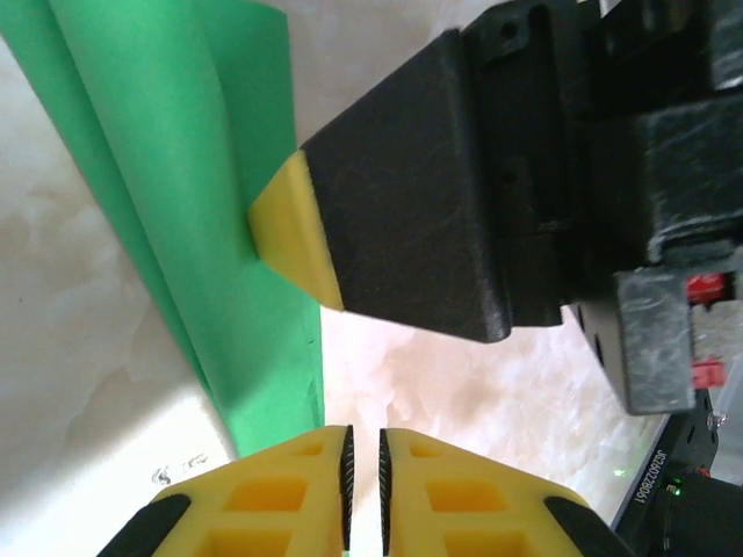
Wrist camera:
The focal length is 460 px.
Prompt: Is moving up or moving down in the wrist cam view what aims the gripper at the green sheet at [164, 93]?
A: up B: down
Response: A

Prompt: Am I to the right of the green sheet at [164, 93], meaning I should slide left?
A: Yes B: No
Response: A

Prompt: How far is the green sheet at [164, 93] beyond where the jaws currently end, along the gripper axis?
A: 6.2 cm B: 1.6 cm C: 2.5 cm D: 4.0 cm
Response: D

